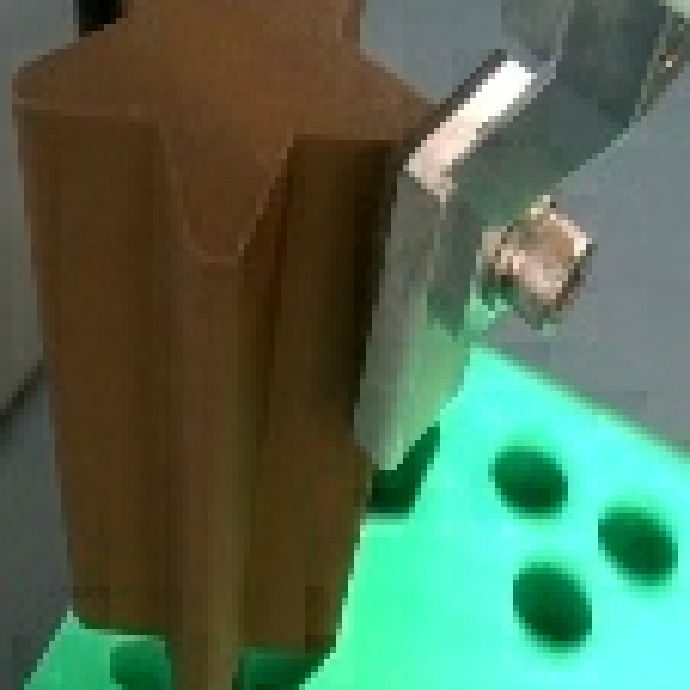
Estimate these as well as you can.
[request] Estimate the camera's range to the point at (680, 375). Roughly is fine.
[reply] Roughly 39 centimeters.
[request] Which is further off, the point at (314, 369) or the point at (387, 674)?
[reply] The point at (387, 674) is deeper.
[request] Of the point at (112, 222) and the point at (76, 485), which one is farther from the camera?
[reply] The point at (76, 485).
